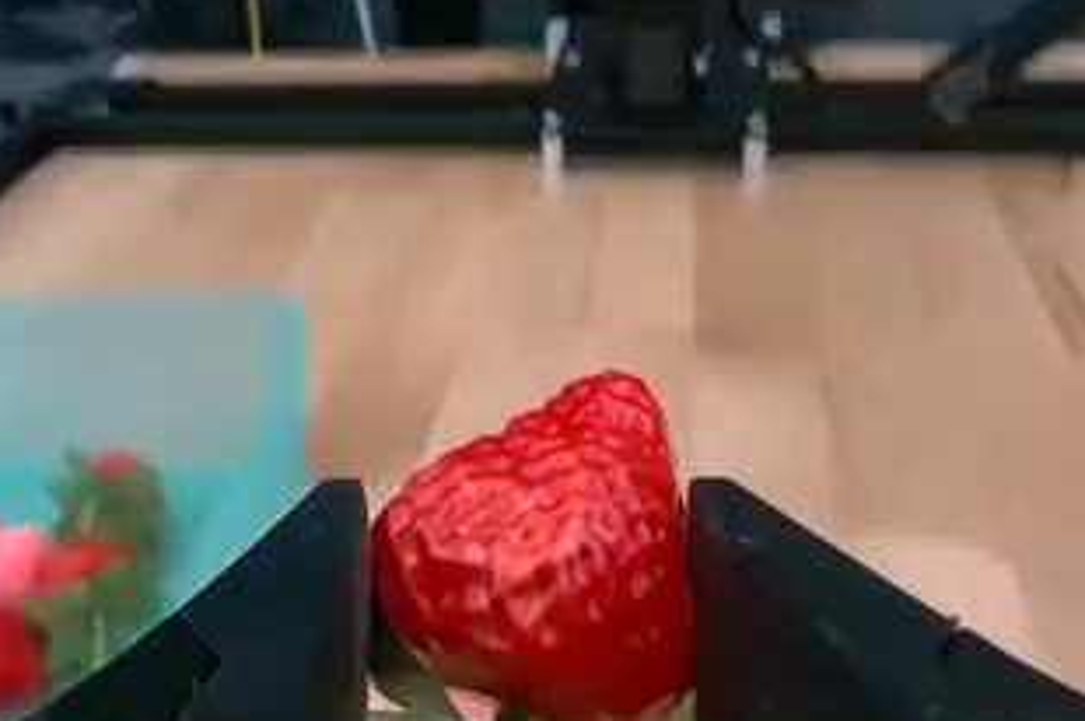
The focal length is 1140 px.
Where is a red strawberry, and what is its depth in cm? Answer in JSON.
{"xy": [530, 547], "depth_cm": 9.1}
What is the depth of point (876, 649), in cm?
7.1
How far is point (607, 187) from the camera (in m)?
0.595
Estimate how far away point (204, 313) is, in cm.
38.8
